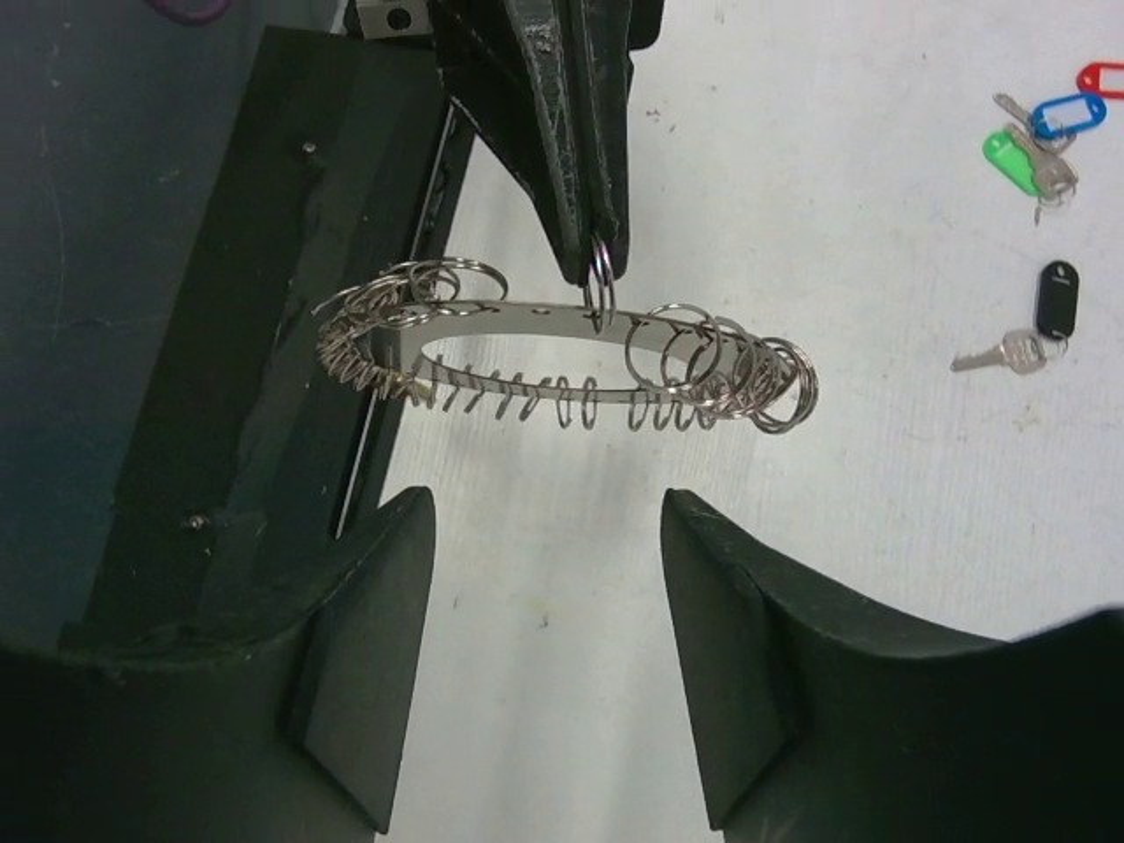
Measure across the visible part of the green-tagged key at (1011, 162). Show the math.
Physical size ≈ 4.7 cm
Edge pixels: (988, 136), (1040, 194)
Apparent size = √((1040 - 988)² + (194 - 136)²) = 78 px
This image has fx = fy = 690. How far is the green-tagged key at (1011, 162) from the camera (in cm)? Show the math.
Distance = focal length × physical size / apparent size = 690 × 4.7 / 78 = 41.6 cm
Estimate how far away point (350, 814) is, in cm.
8.8
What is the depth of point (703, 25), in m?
0.448
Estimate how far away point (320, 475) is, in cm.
40.1
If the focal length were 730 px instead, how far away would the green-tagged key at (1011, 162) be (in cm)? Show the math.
Distance = focal length × physical size / apparent size = 730 × 4.7 / 78 = 44.0 cm
